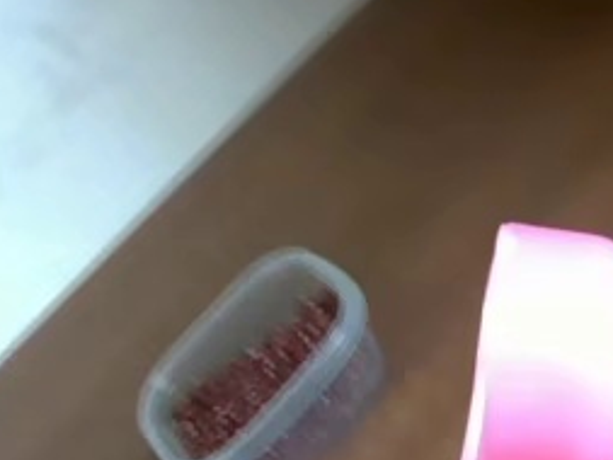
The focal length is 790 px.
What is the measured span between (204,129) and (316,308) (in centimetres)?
35.6

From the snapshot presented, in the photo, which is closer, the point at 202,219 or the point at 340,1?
the point at 202,219

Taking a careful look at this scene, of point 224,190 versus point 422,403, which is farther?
point 224,190

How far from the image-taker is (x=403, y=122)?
0.71 metres

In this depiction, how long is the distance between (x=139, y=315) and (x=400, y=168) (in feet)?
0.91

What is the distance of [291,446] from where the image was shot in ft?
1.66

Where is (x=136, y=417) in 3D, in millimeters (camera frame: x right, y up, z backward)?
(-134, -154, -675)

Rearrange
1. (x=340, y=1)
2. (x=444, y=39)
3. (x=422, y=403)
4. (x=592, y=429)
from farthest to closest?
(x=340, y=1), (x=444, y=39), (x=422, y=403), (x=592, y=429)

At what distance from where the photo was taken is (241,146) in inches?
33.27

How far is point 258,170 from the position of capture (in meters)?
0.80

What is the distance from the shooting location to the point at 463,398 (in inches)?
19.47

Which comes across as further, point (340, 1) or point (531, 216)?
point (340, 1)

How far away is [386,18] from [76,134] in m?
0.33

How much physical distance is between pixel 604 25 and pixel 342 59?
0.29m

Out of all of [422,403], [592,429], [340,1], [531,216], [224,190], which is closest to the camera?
[592,429]

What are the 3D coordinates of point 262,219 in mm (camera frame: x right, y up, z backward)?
(-35, 9, -744)

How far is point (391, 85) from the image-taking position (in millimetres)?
760

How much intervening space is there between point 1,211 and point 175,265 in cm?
16.7

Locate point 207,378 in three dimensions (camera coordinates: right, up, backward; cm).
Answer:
(-6.6, -10.4, -56.9)

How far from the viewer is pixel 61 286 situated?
2.809 ft

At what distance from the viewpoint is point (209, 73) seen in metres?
0.85

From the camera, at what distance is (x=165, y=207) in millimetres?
856

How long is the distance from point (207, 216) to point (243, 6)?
0.22 metres
